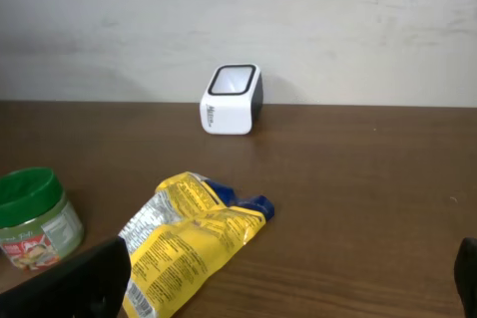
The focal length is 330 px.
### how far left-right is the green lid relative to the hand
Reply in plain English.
Around 0.258 m left.

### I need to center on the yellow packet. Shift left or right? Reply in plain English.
Left, that's it.

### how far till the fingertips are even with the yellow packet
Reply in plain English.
0.190 m ahead.

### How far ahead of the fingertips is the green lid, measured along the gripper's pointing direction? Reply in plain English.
Estimated 0.176 m.

